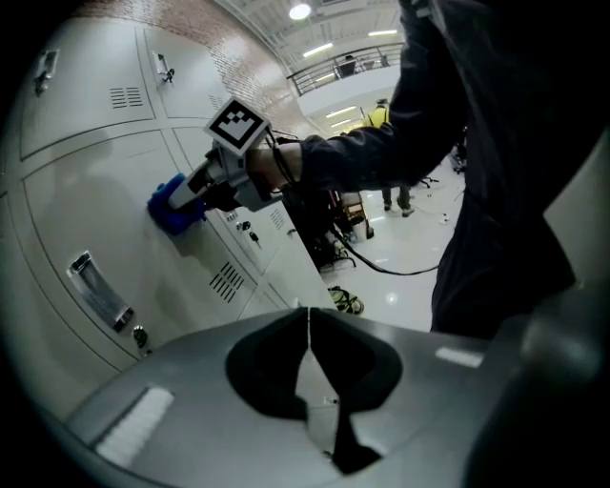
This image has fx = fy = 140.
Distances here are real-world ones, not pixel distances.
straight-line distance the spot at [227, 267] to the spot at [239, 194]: 0.16 metres
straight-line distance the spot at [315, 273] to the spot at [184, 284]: 0.54 metres
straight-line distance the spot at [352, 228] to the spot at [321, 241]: 0.56 metres
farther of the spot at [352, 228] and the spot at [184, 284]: The spot at [352, 228]
